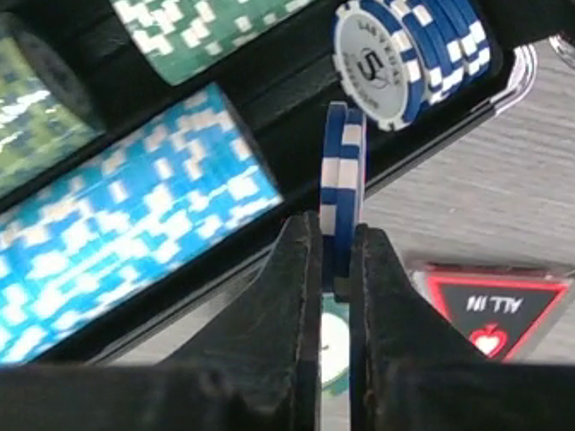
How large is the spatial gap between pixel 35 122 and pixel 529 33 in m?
0.136

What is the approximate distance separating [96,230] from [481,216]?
0.448 feet

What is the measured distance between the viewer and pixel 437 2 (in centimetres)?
19.2

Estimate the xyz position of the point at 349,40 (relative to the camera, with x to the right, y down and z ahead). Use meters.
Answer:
(0.019, -0.052, 0.216)

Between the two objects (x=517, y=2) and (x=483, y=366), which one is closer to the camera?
(x=483, y=366)

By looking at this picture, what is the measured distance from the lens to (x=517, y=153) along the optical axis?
258 millimetres

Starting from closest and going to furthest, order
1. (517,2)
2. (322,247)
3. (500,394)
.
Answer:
(500,394) → (322,247) → (517,2)

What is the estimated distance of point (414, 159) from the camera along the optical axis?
21.6 centimetres

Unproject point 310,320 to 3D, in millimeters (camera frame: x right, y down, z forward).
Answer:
(3, 13, 95)

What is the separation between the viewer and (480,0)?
202 mm

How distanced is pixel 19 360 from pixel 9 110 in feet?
0.238

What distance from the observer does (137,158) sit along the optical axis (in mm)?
201

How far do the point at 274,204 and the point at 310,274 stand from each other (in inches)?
3.98

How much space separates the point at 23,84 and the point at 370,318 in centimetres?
12.7

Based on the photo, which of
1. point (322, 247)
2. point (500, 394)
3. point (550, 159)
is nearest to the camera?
point (500, 394)

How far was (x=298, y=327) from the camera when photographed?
0.092 meters

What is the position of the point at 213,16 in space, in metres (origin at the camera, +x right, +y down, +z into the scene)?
(-0.018, -0.050, 0.185)

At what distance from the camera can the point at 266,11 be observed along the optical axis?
189mm

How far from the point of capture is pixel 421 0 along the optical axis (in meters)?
0.192

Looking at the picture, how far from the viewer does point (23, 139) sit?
192 mm

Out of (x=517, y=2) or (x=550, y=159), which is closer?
(x=517, y=2)

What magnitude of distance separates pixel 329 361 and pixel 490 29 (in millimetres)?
153

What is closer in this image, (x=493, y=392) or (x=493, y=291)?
(x=493, y=392)
